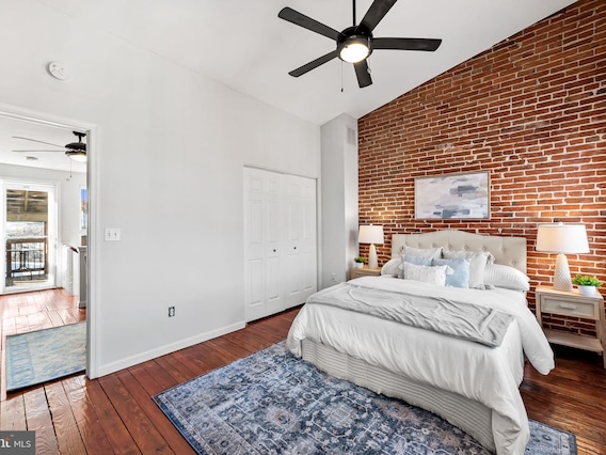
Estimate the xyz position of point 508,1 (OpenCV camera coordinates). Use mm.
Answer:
(2055, -2257, 2965)

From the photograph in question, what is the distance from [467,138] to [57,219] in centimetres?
743

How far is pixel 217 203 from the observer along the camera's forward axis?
3432 millimetres

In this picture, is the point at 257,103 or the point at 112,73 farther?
the point at 257,103

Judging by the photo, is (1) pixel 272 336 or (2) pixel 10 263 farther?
(2) pixel 10 263

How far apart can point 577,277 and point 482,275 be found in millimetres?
838

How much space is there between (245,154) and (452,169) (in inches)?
107

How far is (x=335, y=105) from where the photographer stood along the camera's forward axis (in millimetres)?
4360

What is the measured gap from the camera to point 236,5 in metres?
2.53

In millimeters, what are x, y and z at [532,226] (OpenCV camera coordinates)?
(2623, -6, 3381)

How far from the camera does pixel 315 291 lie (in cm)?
497

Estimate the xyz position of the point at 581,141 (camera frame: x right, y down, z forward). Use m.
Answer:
(2.89, -0.89, 3.07)

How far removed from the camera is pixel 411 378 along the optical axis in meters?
2.04

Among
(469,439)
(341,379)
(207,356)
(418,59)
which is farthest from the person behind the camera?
(418,59)

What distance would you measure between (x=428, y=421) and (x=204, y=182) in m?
2.95

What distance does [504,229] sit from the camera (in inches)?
140

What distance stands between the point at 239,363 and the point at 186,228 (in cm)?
147

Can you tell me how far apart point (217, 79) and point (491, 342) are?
11.8 ft

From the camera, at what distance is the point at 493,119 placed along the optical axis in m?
3.63

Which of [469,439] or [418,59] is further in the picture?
[418,59]

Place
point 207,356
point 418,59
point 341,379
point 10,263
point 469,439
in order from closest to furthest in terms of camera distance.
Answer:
point 469,439, point 341,379, point 207,356, point 418,59, point 10,263

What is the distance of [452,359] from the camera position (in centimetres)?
184

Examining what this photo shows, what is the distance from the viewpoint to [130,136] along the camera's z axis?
8.99ft
